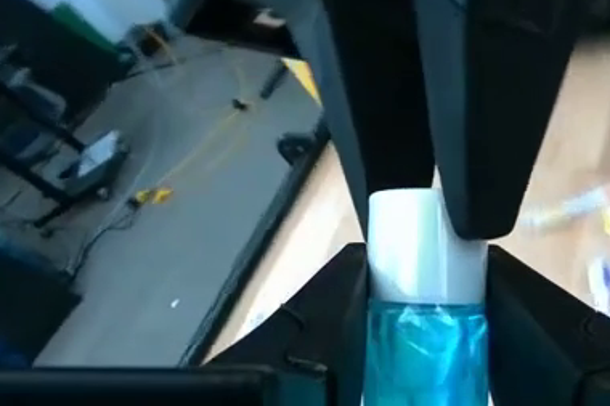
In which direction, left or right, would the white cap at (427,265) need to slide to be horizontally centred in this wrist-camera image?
left

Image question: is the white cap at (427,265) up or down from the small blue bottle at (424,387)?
up

